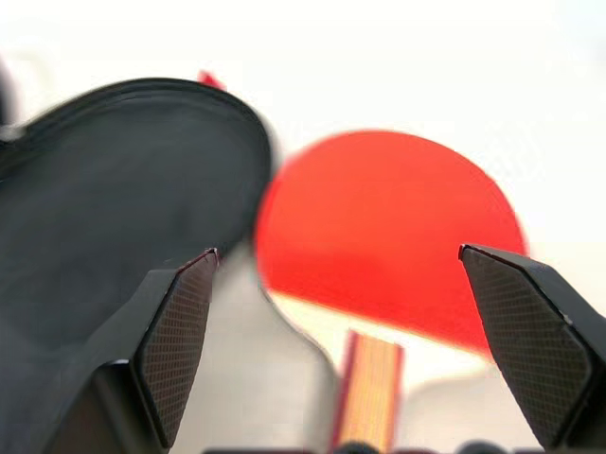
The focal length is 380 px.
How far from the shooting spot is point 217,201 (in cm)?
25.7

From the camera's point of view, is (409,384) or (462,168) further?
(462,168)

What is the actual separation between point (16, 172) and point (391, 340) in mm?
278

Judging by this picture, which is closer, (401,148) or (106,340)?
(106,340)

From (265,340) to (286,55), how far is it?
10.61 inches

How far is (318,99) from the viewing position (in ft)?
1.056

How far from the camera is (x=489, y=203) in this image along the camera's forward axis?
24.3cm

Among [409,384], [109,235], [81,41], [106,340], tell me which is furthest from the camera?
[81,41]

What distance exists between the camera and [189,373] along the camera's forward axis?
0.082m

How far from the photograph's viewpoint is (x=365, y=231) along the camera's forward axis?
0.227 metres

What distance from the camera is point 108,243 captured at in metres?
0.239

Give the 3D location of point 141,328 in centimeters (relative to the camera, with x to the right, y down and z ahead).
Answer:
(-2.7, 1.8, 6.4)

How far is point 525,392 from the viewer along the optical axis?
0.249 ft

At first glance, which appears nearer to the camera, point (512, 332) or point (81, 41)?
point (512, 332)

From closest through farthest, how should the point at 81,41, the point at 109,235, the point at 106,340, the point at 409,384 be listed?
1. the point at 106,340
2. the point at 409,384
3. the point at 109,235
4. the point at 81,41

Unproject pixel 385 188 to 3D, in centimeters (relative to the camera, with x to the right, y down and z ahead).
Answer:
(5.9, -2.4, 24.6)

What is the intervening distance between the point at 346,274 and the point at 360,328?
3.2cm

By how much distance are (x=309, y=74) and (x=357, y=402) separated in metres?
0.279

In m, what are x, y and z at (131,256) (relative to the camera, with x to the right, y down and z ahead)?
(-0.103, 0.020, 0.233)

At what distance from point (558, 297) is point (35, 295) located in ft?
0.827

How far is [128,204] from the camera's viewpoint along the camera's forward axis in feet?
0.833

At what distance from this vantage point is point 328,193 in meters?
0.240

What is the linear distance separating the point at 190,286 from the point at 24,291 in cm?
19.3
